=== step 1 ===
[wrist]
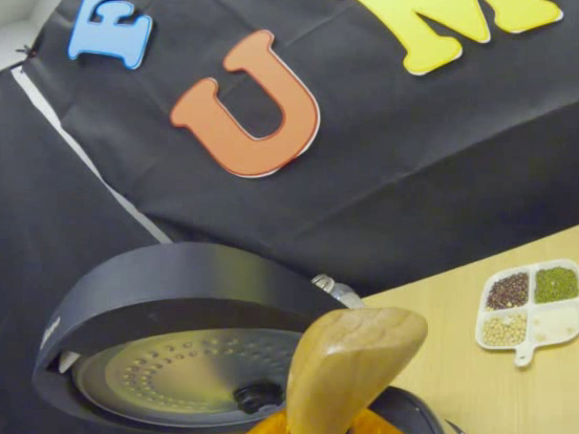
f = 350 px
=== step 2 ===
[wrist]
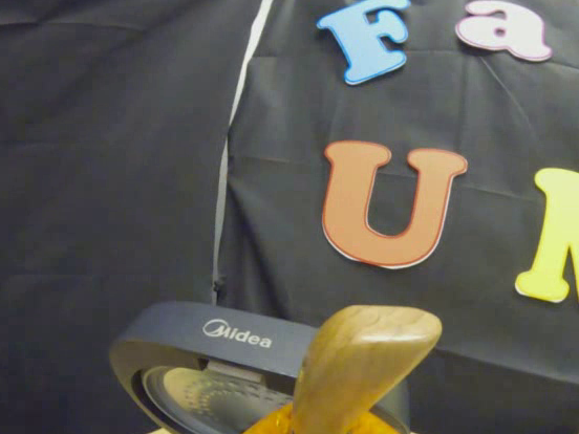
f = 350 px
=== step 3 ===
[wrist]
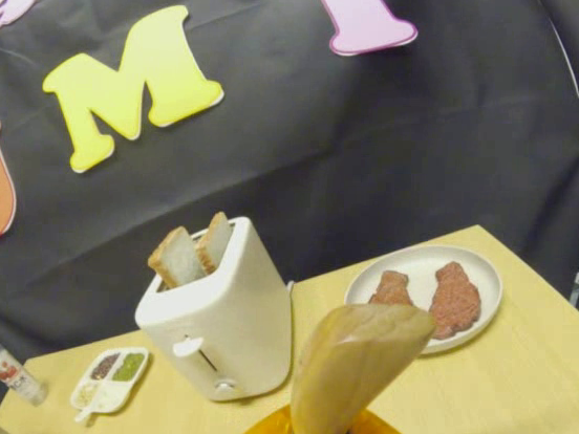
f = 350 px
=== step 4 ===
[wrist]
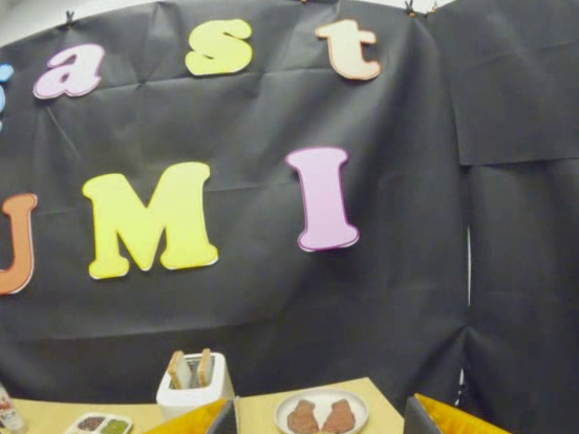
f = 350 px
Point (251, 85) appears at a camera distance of 95 centimeters.
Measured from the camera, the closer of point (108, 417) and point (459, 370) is point (108, 417).
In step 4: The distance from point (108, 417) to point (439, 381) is 102 centimeters.
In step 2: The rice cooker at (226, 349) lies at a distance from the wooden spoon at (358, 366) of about 10 centimeters.
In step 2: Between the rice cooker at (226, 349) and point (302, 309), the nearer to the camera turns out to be the rice cooker at (226, 349).
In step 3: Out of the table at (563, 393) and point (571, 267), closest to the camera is the table at (563, 393).
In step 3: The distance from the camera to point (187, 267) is 41 centimeters.
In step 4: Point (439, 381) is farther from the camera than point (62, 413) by 32 centimeters.
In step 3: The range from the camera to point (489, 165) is 59 centimeters.
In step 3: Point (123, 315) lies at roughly 69 centimeters from the camera.
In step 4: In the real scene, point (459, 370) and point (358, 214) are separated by 70 centimeters, point to point.
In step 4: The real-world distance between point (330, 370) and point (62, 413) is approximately 80 centimeters.
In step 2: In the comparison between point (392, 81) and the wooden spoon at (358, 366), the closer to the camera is the wooden spoon at (358, 366).
